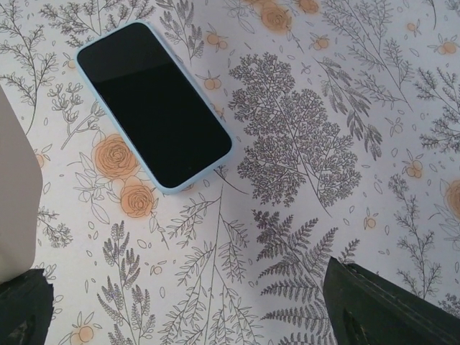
Prompt: Are the jaws located left of the phone in this frame?
a) Yes
b) No
Response: b

Prompt: Considering only the image's vertical axis, to reach the phone, which way does the light blue case seen at (206, 170) need to move?
a) up
b) down
Response: a

